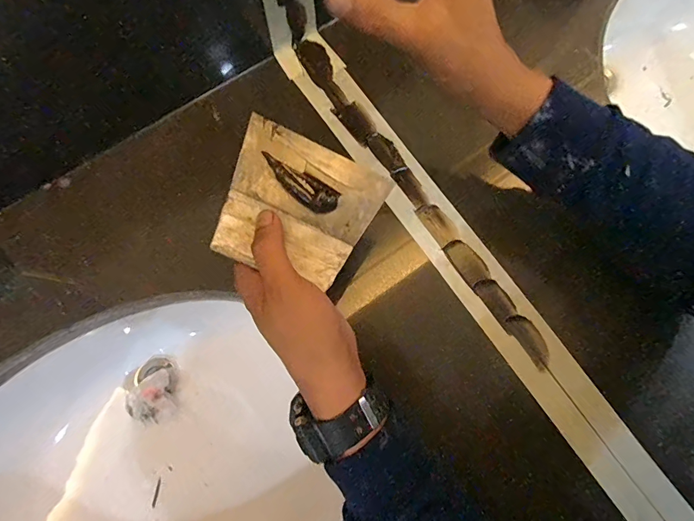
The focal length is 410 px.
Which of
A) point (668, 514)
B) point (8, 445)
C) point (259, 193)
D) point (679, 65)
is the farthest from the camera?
point (679, 65)

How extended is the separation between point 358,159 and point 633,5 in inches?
21.46

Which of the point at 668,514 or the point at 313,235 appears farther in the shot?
the point at 668,514

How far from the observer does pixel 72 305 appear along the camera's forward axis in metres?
0.41

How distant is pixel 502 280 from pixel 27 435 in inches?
21.84

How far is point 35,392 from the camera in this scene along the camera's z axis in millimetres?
477

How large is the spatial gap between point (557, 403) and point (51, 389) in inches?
22.01

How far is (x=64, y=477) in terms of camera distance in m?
0.51

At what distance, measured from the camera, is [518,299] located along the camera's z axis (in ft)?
1.21

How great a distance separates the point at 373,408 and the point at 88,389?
1.456 ft

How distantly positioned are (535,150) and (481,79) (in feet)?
0.24

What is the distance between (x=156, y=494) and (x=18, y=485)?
0.485ft

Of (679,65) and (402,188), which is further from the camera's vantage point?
(679,65)

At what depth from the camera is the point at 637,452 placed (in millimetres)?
342

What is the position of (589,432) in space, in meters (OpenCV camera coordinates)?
(0.207, 0.146, 0.346)

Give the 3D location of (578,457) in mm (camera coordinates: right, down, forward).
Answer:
(195, 165, 342)

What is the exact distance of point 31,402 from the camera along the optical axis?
473 millimetres

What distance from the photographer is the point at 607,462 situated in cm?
34.0

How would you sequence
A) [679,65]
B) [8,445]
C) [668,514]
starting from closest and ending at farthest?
1. [668,514]
2. [8,445]
3. [679,65]

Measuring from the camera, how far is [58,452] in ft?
1.65

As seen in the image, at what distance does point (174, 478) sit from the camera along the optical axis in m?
0.50

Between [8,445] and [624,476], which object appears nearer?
[624,476]

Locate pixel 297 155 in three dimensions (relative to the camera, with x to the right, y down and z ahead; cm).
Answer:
(-3.6, -7.6, 29.0)
